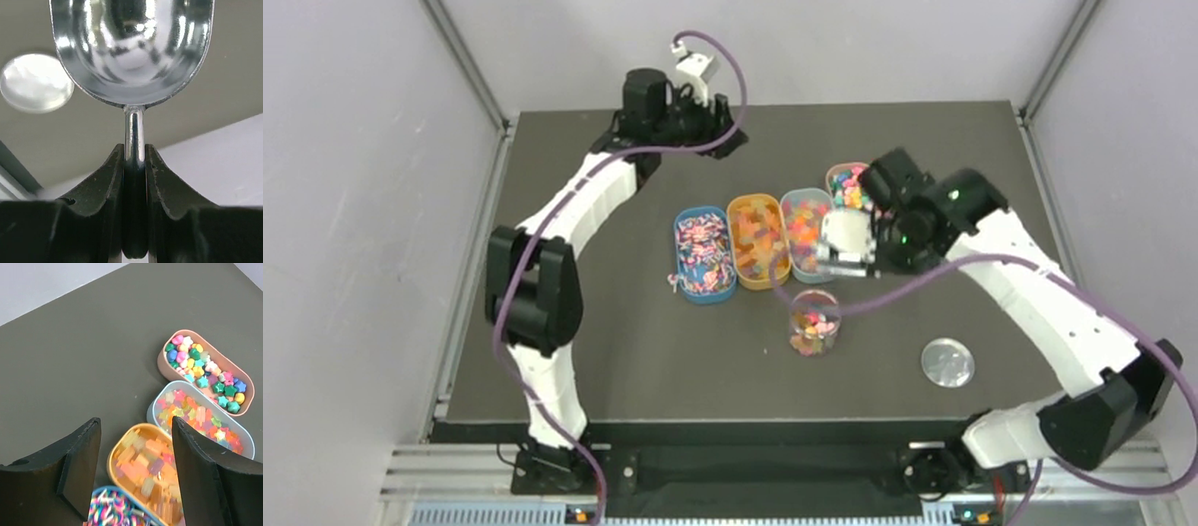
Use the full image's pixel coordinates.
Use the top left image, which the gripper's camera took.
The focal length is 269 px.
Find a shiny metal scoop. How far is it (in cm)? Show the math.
Position in the image: (129, 14)
Edges: (60, 58), (203, 58)
Size in the image = 203 - 60 = 143 px
Real size ≈ 6.6 cm
Distance = focal length × real size / size in the image = 269 × 6.6 / 143 = 12.4 cm
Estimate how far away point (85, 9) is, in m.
0.12
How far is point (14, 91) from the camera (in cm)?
33.4
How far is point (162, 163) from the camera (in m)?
0.12
